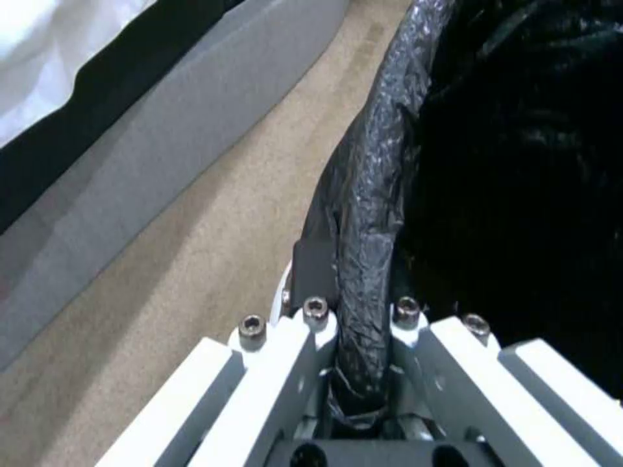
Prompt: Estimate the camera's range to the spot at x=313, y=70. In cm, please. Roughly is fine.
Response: Looks like 82 cm.

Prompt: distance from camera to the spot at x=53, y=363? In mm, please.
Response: I'd estimate 448 mm.

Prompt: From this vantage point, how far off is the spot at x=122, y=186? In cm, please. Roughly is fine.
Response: The depth is 49 cm.

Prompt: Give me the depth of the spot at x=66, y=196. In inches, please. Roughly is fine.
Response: Looks like 16 in.

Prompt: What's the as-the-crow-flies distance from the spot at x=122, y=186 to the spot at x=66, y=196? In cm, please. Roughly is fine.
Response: Straight line: 8 cm.

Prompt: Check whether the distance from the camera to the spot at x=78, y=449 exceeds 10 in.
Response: Yes

